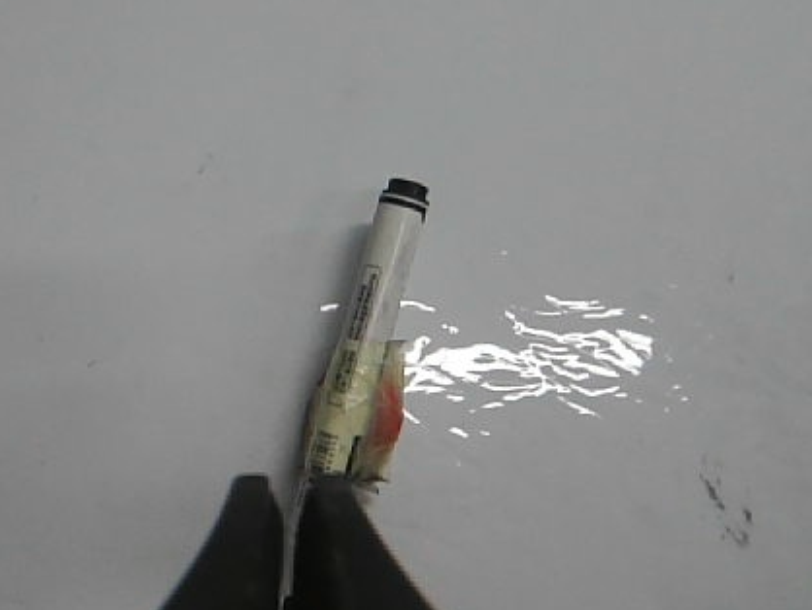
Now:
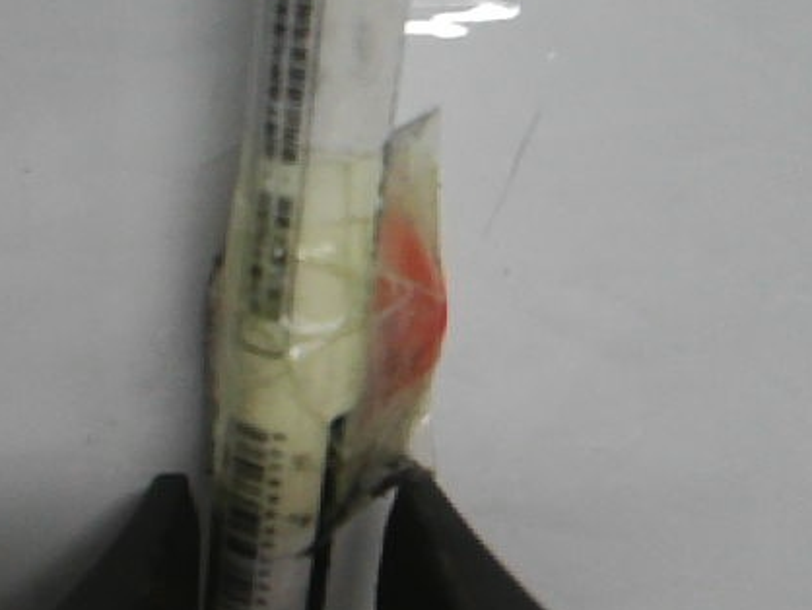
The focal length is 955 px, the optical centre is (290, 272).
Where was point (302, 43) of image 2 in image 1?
[366, 304]
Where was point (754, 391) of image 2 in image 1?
[530, 492]
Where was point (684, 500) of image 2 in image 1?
[498, 539]
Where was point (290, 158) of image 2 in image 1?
[356, 339]
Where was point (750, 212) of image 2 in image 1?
[530, 411]
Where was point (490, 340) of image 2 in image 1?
[420, 446]
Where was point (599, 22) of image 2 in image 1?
[473, 325]
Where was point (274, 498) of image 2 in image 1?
[330, 461]
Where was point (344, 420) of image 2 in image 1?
[359, 438]
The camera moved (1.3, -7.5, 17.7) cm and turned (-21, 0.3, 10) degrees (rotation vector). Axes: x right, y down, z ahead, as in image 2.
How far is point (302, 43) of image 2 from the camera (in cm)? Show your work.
In image 1: (366, 304)
Lens distortion: small
Corrected for the turn = (366, 304) rotated by (21, -0.3, -10) degrees = (338, -71)
Shift in y = -71 - 43 = -114 px
Pixels from centre = -71 - 272 = -343 px
Depth = (focal length * move down - pixels from centre * move ahead) / shift = (955 * (-7.5) - (-343) * 17.7) / (-114) = (-7162.5 - (-6071.1)) / (-114) = -1091.4 / (-114) = 9.6 cm
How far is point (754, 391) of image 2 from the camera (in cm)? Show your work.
In image 1: (530, 492)
Lens distortion: small
Corrected for the turn = (530, 492) rotated by (21, -0.3, -10) degrees = (526, 95)
Shift in y = 95 - 391 = -296 px
Pixels from centre = 95 - 272 = -177 px
Depth = (focal length * move down - pixels from centre * move ahead) / shift = (955 * (-7.5) - (-177) * 17.7) / (-296) = (-7162.5 - (-3132.9)) / (-296) = -4029.6 / (-296) = 13.6 cm
